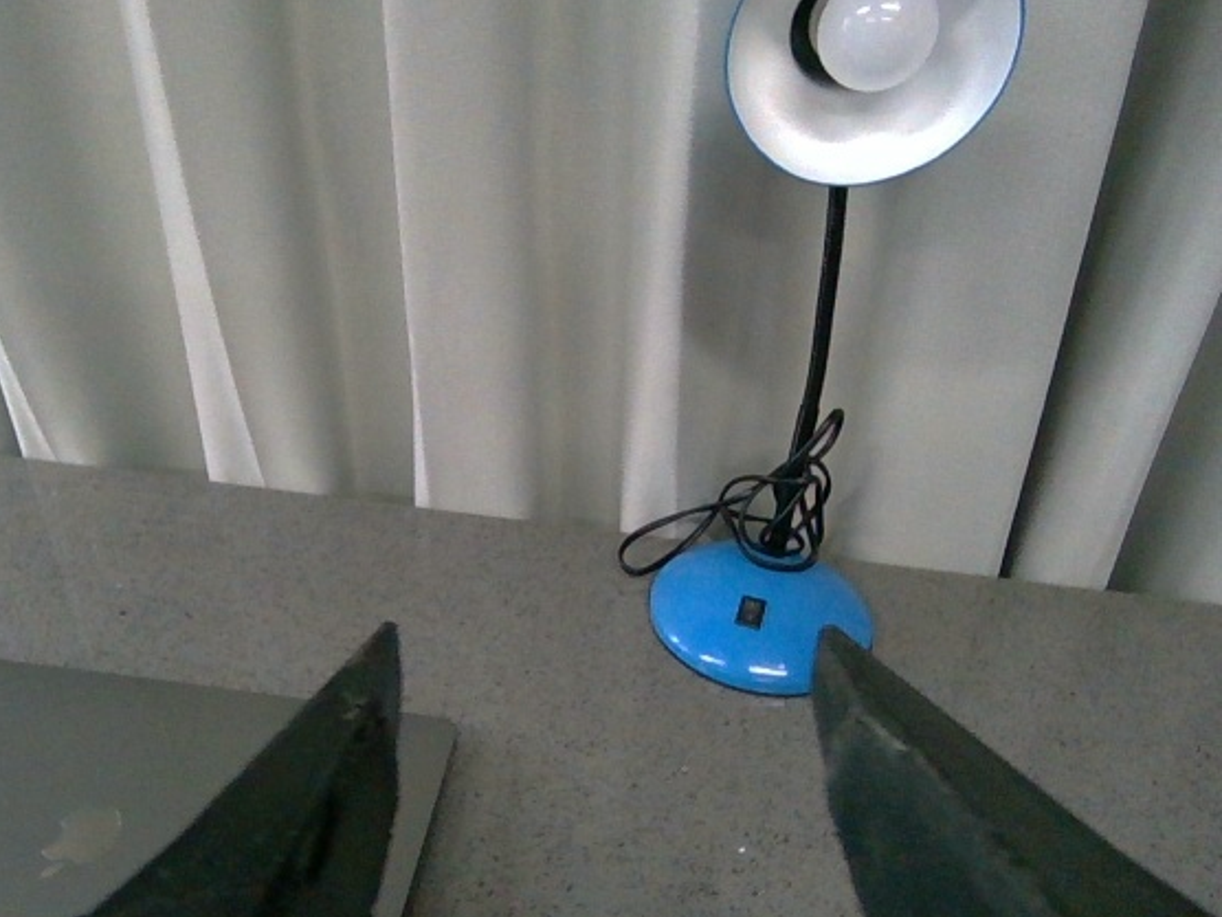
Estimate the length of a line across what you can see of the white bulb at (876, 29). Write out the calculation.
Physical size ~ 4.8 cm
Edge pixels: (814, 29), (937, 29)
Apparent size = 937 - 814 = 123 px
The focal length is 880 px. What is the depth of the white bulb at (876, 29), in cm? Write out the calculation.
Depth = focal length * physical size / apparent size = 880 * 4.8 / 123 = 34.3 cm
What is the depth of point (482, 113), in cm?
51.7
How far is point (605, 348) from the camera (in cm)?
62.4
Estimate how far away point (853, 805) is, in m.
0.09
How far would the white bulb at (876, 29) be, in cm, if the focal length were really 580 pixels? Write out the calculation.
Depth = focal length * physical size / apparent size = 580 * 4.8 / 123 = 22.6 cm
